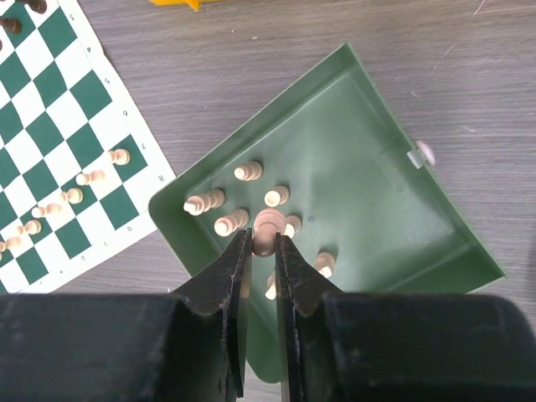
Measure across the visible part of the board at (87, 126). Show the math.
True size ≈ 26.1 cm
Edge pixels: (87, 20), (87, 270)
Size in pixels = 270 − 20 = 250 px
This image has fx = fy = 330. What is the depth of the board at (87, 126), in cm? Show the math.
Depth = focal length × true size ÷ size in pixels = 330 × 26.1 ÷ 250 = 34.5 cm
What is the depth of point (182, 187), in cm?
29.0
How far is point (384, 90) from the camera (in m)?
0.26
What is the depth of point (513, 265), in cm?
25.8
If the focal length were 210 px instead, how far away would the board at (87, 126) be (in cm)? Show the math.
Depth = focal length × true size ÷ size in pixels = 210 × 26.1 ÷ 250 = 21.9 cm
